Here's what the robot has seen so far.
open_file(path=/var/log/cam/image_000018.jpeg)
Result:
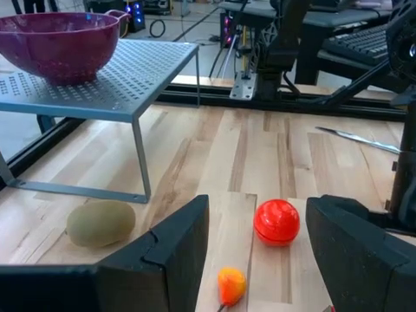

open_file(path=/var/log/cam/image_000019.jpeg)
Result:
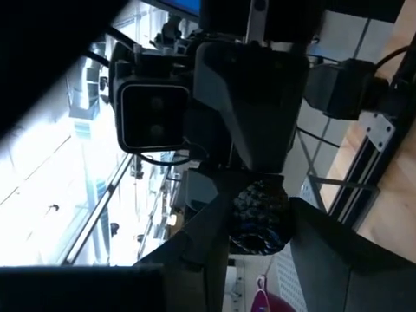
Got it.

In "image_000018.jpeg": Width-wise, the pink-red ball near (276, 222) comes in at 2 in.
